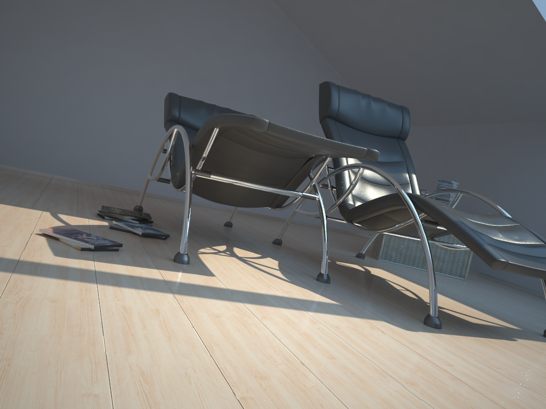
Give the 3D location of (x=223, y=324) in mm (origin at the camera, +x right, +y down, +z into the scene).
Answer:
(-150, 362, 1423)

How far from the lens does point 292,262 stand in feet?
9.43

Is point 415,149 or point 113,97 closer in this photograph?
point 113,97

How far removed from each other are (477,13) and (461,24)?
0.22 meters

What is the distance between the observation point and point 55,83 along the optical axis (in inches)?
189

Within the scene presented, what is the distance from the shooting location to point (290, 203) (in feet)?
9.34

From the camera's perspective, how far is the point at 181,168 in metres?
2.70

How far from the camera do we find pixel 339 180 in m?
3.02

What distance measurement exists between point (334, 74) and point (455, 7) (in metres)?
2.29

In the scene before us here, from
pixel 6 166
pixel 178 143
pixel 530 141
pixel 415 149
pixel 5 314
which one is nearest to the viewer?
pixel 5 314

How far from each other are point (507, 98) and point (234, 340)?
12.9ft

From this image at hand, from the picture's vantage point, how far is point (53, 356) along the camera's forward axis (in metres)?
0.98

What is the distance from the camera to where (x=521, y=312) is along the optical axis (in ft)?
9.52

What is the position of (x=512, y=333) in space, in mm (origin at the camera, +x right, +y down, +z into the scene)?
(1133, 609, 2236)

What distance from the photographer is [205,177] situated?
8.31ft

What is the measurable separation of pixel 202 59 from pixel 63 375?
484 centimetres

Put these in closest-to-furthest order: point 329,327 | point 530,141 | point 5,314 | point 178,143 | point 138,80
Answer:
point 5,314 < point 329,327 < point 178,143 < point 530,141 < point 138,80

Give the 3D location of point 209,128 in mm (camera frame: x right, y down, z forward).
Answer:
(-313, -376, 2322)

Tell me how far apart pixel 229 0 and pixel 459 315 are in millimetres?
4372

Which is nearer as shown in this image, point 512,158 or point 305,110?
point 512,158

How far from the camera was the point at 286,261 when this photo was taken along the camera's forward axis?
2.88m

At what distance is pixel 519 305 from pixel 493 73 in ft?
6.77
